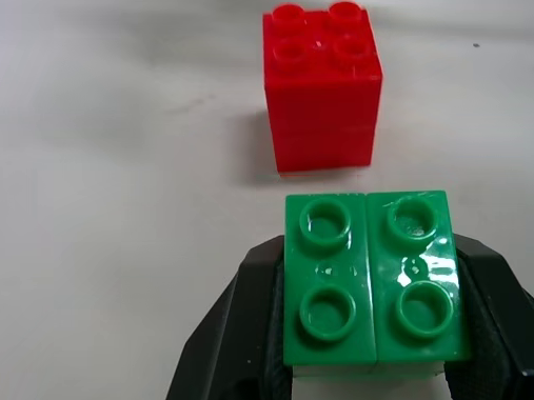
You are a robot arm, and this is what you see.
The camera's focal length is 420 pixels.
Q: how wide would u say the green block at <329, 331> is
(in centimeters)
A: 1.5 cm
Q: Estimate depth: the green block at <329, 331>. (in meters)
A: Estimated at 0.071 m.
